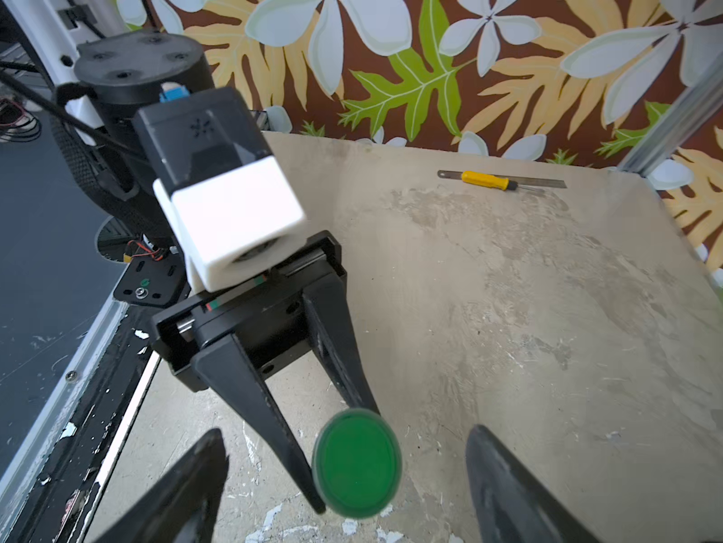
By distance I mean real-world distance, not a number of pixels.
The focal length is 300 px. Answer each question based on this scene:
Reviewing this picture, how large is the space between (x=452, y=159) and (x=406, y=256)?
9.11 inches

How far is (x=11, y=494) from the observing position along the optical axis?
249 mm

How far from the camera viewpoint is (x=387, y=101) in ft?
1.83

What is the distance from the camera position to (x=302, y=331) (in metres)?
0.19

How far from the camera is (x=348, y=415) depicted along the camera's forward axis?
117 mm

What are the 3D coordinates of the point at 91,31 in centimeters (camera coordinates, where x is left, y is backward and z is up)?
(16.1, -17.2, 13.3)

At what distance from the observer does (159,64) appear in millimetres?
138

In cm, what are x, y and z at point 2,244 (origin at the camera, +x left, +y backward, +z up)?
(47.6, -37.5, 3.3)

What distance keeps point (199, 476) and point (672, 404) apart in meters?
0.49

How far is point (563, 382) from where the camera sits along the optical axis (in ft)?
1.18

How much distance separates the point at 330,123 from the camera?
596 mm

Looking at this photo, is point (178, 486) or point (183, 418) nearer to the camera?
point (178, 486)

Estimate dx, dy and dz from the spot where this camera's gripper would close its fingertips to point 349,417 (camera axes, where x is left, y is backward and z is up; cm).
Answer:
(0.0, -2.2, -0.2)

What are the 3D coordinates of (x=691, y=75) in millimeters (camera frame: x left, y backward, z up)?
(-519, -508, 288)

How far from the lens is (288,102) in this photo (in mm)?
566

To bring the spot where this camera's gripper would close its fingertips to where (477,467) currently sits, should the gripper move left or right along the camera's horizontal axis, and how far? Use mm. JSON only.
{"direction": "right", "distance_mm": 38}

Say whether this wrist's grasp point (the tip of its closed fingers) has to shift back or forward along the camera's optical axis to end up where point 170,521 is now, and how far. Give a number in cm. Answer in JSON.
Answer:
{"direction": "back", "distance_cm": 3.1}

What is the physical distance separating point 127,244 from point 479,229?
1.646 ft

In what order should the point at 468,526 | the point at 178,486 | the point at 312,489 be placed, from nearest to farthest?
the point at 178,486, the point at 312,489, the point at 468,526

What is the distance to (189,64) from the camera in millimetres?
140

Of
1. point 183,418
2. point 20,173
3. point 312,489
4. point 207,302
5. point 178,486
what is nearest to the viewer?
point 178,486

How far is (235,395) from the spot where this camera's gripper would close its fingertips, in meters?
0.06

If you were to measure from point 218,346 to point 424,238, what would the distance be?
0.37 meters

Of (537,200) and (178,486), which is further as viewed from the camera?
(537,200)

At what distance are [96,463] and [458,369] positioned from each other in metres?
0.37

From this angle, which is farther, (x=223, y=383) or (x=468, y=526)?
(x=468, y=526)

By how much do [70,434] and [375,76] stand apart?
0.60m
